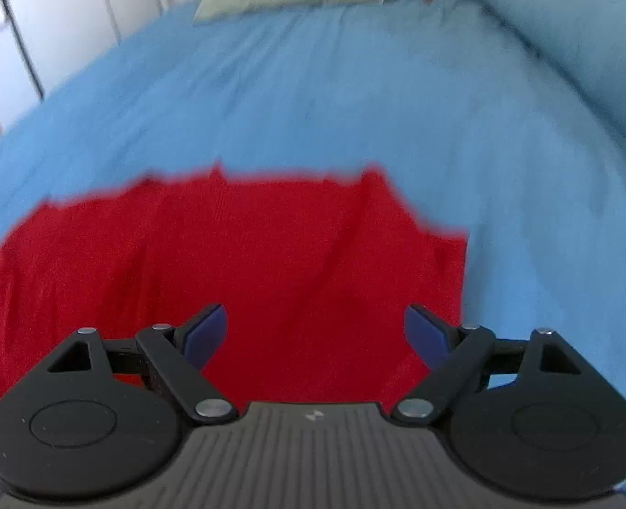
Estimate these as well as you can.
Any blue sheet in view? Write 1 for yes and 0 for no. 1
Work out how far the surface at 532,153 is from the camera's viewpoint. In cm, please. Answer in a sentence. That's 26.1 cm.
